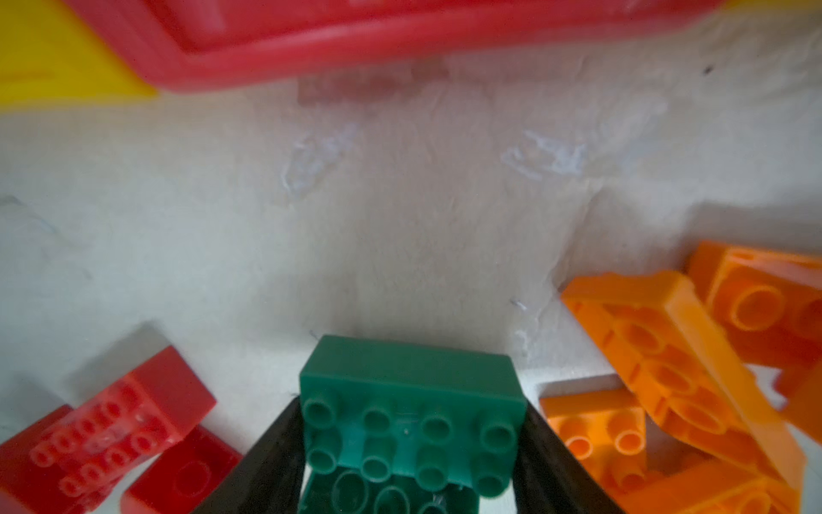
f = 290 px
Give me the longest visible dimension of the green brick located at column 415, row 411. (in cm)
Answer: Approximately 6.3 cm.
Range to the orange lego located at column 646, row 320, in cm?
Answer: The camera is 7.8 cm from the orange lego located at column 646, row 320.
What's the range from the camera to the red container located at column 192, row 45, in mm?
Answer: About 61 mm.
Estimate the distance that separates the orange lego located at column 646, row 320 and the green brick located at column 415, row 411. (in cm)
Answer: It's about 6.8 cm.
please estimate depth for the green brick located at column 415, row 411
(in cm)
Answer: Estimated at 8.7 cm.
